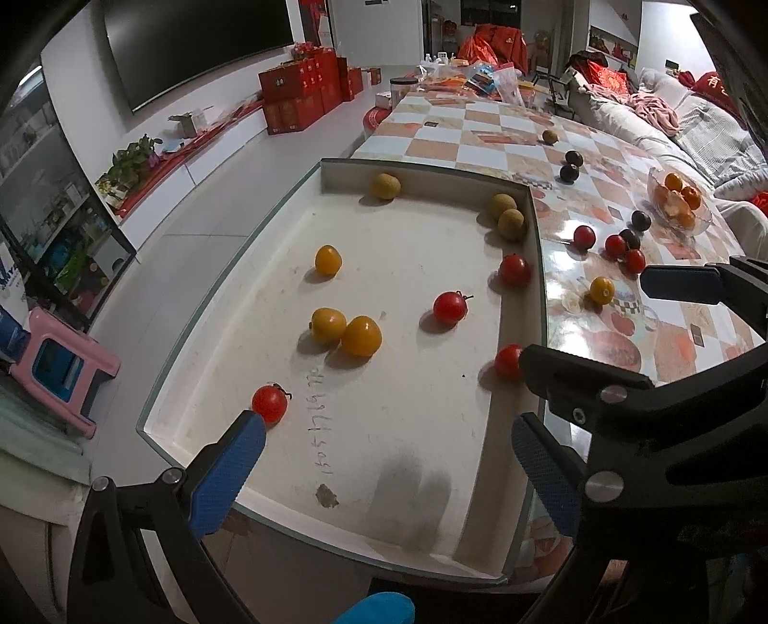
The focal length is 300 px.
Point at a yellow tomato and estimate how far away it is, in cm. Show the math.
Location: (361, 341)
Endpoints: (354, 355), (372, 319)
Span in the image = sqrt((372 - 354)**2 + (355 - 319)**2) = 40 px
Actual span ~ 2.2 cm
Distance = focal length * actual span / span in the image = 300 * 2.2 / 40 = 16.5 cm
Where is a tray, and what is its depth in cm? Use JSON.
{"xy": [388, 464], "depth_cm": 14.0}
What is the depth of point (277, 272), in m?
0.22
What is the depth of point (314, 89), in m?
1.63
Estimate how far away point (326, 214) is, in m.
0.26
